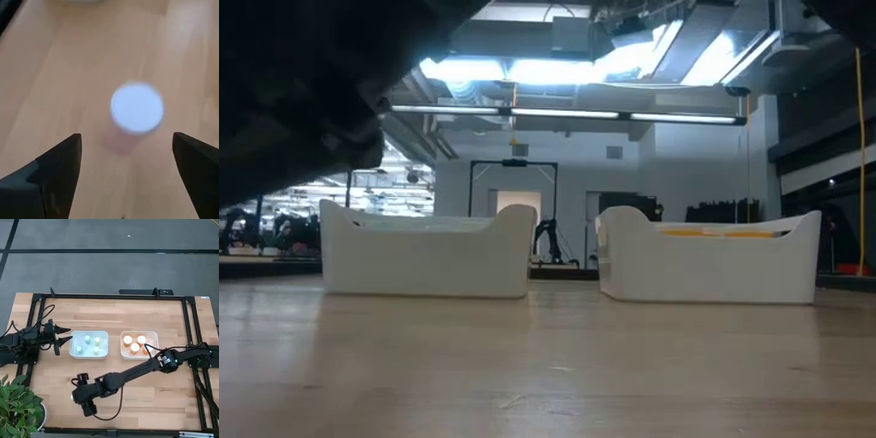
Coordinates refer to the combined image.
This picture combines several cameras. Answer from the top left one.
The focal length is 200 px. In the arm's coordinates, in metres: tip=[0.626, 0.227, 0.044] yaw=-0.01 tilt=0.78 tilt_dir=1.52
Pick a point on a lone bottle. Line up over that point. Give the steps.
Lone bottle: pixel (136, 112)
Spot straight below the gripper: (130, 142)
Offset right in the image ≈ -0.001 m
Offset up in the image ≈ 0.006 m
Image right, in the arm's axes = (cos(yaw), sin(yaw)) = (cos(-0.01), sin(-0.01)) = (1.000, -0.010)
Image up, in the arm's axes = (-sin(yaw), cos(yaw)) = (0.010, 1.000)
Move = offset right × image right + offset up × image up = -0.001 × (1.000, -0.010) + 0.006 × (0.010, 1.000) = (-0.001, 0.006) m
Target = tip + move = (0.626, 0.227) + (-0.001, 0.006) = (0.625, 0.233) m
Length of the move = √((-0.001)² + 0.006²) = 0.006 m
Lined up before the move (within 0.02 m)? 0.006 < 0.02, so yes
